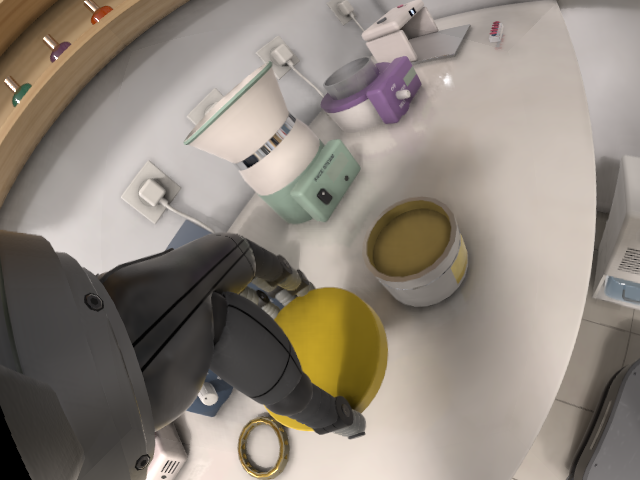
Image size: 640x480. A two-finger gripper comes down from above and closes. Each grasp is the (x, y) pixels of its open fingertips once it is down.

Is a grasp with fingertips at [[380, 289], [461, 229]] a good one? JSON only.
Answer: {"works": true}

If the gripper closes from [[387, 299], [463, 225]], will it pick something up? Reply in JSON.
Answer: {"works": true}

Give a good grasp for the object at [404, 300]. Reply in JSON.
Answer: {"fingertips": [[379, 287], [464, 233]]}

